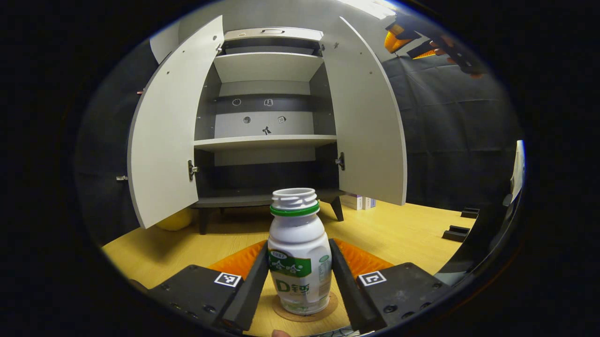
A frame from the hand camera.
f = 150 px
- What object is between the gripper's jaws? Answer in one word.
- Bottle
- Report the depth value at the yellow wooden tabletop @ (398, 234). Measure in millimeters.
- approximately 331 mm
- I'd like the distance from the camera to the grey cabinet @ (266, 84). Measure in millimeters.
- approximately 674 mm
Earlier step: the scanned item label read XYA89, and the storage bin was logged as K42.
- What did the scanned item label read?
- It read XYA89
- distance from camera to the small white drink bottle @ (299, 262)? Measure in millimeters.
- approximately 93 mm
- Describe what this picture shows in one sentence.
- A fisheye view shows a gripper around a white and green open-topped bottle, with a small cabinet standing behind it with its doors open.
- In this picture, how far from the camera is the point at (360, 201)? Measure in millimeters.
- approximately 580 mm
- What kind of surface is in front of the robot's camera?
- It is a light yellowish wooden surface.
